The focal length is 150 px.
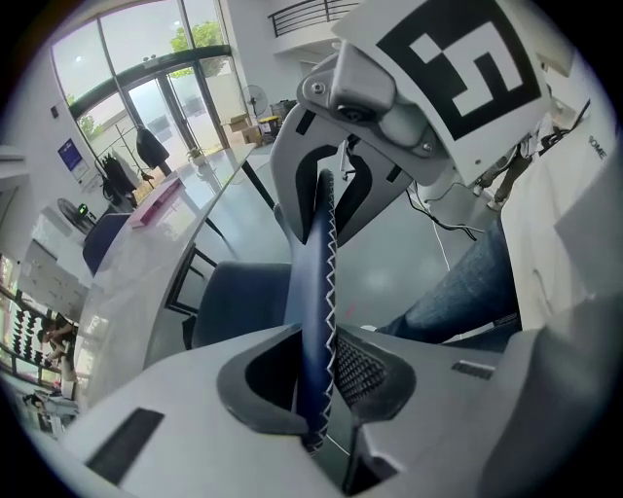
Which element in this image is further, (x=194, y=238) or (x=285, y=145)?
(x=194, y=238)

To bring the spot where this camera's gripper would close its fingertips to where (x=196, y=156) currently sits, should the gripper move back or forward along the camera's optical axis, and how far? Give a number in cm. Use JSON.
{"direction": "forward", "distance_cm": 41.5}

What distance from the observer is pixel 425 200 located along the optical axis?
1.363 meters

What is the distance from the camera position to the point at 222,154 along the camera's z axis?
0.595m

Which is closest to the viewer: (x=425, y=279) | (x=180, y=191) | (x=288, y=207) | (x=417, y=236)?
(x=288, y=207)

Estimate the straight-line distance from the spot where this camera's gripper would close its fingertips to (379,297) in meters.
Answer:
0.957

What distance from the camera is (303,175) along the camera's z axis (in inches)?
4.06

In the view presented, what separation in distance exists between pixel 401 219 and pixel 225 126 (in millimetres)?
4226

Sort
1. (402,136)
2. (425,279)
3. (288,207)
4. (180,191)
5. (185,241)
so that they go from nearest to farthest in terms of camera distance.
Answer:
(402,136), (288,207), (185,241), (180,191), (425,279)

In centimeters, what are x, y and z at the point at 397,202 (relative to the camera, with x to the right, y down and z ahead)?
(92.0, -53.2, 139.9)

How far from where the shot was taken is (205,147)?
262.8cm

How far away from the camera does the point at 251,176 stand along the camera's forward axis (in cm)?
74.8

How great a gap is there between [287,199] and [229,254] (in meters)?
1.336

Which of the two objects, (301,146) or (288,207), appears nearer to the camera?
(301,146)

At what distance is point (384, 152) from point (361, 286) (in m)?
0.993

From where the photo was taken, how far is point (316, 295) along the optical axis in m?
0.097

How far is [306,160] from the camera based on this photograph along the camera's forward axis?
0.308 ft

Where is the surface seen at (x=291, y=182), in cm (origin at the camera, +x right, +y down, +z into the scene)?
(-1.4, -5.1, 10.1)

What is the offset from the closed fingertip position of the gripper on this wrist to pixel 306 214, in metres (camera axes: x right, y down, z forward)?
(-0.012, -0.085, 0.012)

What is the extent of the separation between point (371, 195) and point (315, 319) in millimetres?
95

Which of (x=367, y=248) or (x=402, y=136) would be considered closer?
(x=402, y=136)

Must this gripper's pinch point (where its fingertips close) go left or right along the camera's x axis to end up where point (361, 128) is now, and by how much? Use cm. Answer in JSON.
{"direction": "right", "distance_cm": 2.1}

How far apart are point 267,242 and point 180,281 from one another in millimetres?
754

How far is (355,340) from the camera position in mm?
72

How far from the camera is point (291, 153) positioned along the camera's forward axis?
86 mm

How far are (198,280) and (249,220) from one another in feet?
2.528

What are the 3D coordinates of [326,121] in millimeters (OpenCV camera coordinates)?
(9, -77, 69)
